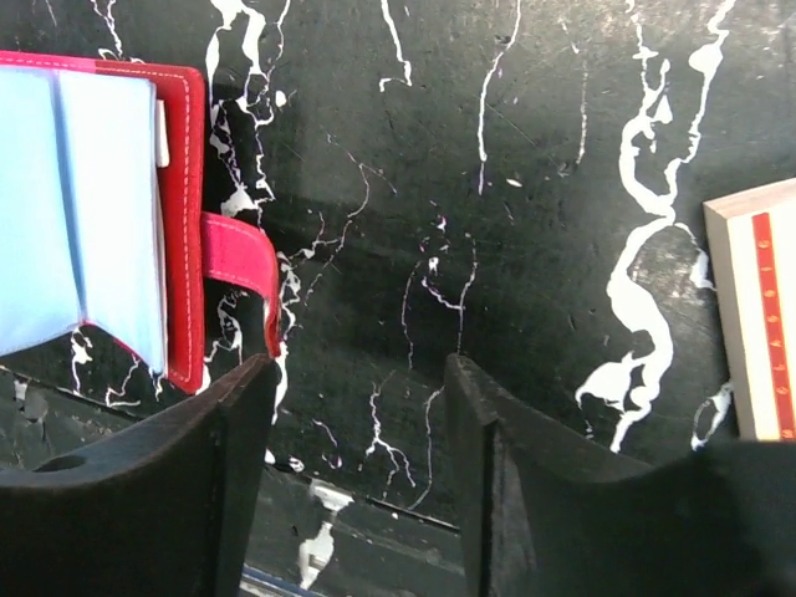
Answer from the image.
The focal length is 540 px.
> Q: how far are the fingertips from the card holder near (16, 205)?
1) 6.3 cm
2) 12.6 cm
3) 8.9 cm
2
